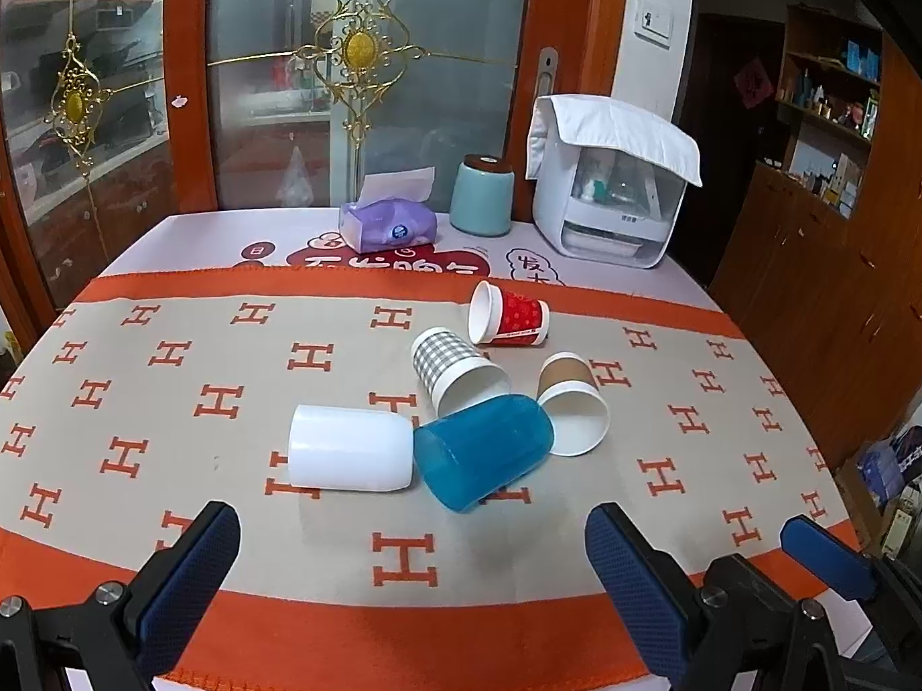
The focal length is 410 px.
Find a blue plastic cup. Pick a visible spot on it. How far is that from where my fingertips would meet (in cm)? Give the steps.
Where the fingertips would meet: at (406, 497), depth: about 13.1 cm
Blue plastic cup: at (474, 450), depth: about 29.6 cm
Forward = object depth - fingertip depth = 29.6 - 13.1 = 16.5 cm
Right of the fingertips: about 4.9 cm
Down from the fingertips: about 1.0 cm
Total distance = sqrt(forward^2 + right^2 + down^2) = sqrt(16.5^2 + 4.9^2 + 1.0^2) = 17.2 cm
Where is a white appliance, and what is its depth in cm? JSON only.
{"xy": [612, 169], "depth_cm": 57.3}
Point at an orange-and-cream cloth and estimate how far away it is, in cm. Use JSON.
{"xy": [158, 396], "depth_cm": 37.6}
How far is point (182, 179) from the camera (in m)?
0.69
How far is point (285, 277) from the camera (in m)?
0.55
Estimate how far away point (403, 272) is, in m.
0.58
